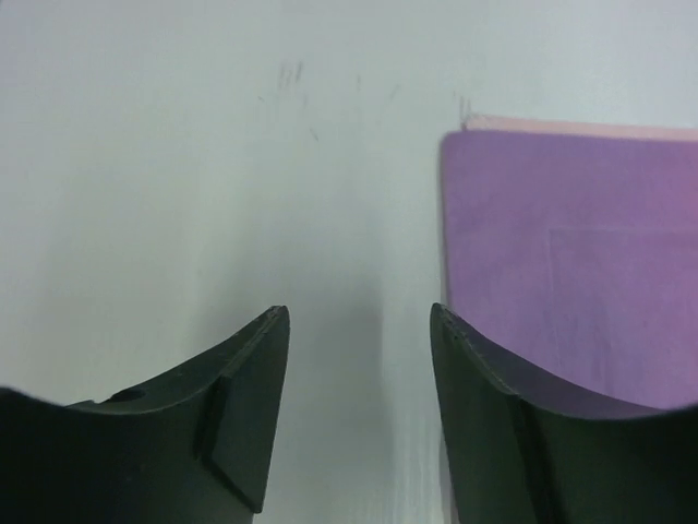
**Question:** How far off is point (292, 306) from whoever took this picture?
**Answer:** I'd say 7.3 inches.

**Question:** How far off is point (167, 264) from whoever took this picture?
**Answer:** I'd say 7.5 inches.

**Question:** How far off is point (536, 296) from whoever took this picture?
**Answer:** I'd say 7.5 inches.

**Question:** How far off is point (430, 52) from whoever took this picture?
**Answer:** I'd say 9.2 inches.

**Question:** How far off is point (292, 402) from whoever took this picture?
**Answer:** I'd say 6.8 inches.

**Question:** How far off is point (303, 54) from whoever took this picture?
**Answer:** I'd say 9.0 inches.

